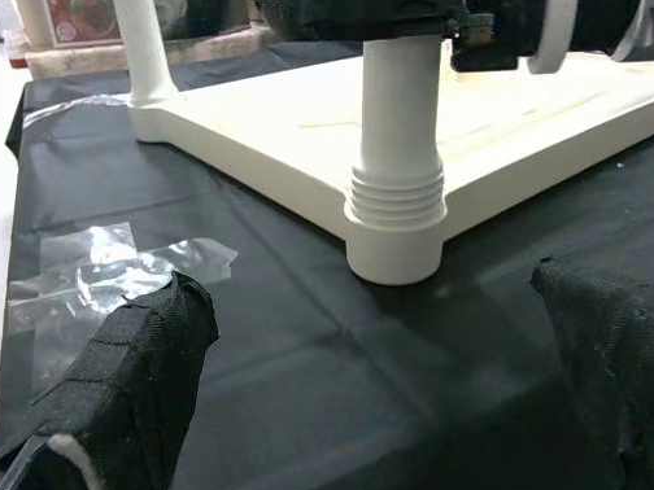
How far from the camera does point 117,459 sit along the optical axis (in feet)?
0.219

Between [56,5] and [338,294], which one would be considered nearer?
[338,294]

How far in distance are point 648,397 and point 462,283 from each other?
0.642 ft

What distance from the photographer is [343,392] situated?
8.18 inches

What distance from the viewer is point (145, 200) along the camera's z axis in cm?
37.7

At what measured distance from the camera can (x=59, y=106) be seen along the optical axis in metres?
0.628

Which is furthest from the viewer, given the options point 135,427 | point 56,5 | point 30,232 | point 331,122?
point 56,5

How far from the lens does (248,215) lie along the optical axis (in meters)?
0.345

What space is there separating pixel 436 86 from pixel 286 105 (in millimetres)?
294

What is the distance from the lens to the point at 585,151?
357 millimetres

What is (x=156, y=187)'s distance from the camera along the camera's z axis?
1.296ft

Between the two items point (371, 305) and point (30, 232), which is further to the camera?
point (30, 232)

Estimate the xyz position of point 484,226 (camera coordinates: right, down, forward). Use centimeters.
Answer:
(9.3, -1.1, 31.1)

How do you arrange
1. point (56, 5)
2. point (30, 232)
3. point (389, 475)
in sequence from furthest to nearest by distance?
point (56, 5) → point (30, 232) → point (389, 475)

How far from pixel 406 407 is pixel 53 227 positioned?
0.875 feet

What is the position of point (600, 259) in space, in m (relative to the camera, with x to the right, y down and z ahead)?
(0.146, 0.008, 0.278)

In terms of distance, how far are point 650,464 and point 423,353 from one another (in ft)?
0.509

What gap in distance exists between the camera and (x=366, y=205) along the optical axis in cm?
25.2

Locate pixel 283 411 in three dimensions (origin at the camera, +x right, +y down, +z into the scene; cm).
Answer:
(-1.7, 6.3, 20.0)

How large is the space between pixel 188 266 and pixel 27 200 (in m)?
0.179

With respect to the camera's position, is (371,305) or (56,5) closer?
(371,305)

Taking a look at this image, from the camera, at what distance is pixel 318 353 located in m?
0.227
